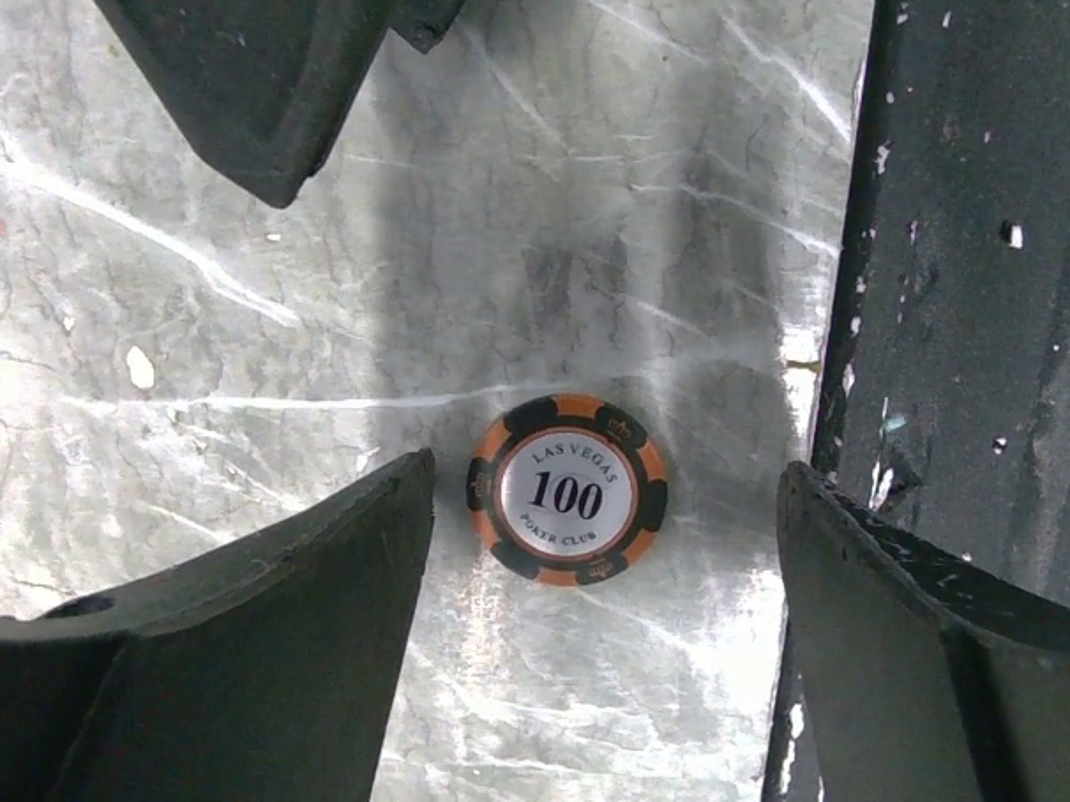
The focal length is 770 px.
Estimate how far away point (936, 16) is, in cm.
13.7
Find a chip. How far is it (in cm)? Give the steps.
Position in the image: (567, 476)
Edge pixels: (467, 490), (666, 490)
Span in pixels = 666 - 467 = 199 px
True span ≈ 4.0 cm
Distance from the camera = focal length · true span / span in pixels = 770 · 4.0 / 199 = 15.5 cm
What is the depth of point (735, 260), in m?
0.146
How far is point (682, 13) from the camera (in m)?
0.136
